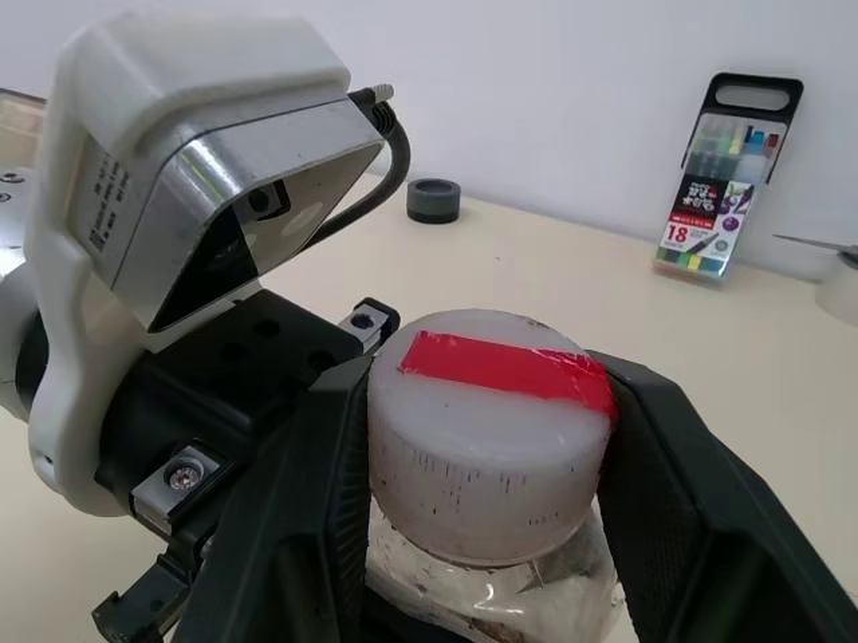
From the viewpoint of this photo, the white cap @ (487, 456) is 71 millimeters away.
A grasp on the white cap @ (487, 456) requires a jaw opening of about 35 millimeters.
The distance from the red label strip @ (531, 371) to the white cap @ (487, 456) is 17 millimeters.
